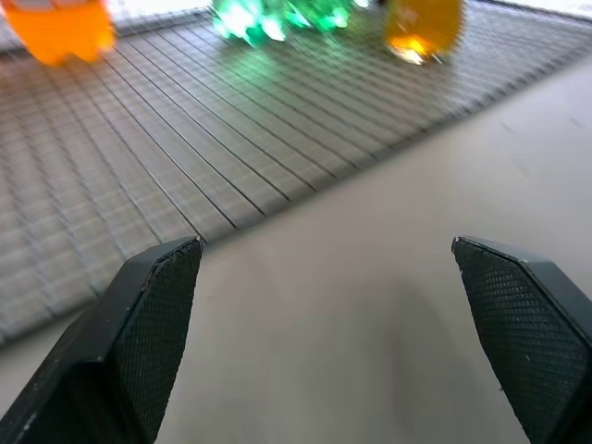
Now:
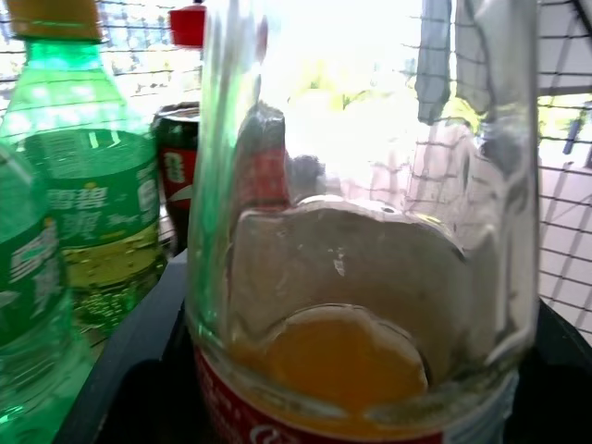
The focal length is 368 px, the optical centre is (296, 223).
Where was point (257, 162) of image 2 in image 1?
out of view
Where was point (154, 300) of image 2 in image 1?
on the gripper
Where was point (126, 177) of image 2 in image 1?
out of view
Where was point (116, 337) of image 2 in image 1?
on the gripper
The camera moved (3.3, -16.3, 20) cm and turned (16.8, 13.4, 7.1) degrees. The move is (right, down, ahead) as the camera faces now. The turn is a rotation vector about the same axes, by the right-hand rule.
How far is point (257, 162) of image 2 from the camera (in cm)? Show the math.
Same point in image 1: out of view, so can't triangulate
Depth by eye ≈ 8.6 cm
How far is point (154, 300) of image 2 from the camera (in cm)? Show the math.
Same point in image 1: it moves with the camera, so can't triangulate
Depth by eye ≈ 7.2 cm
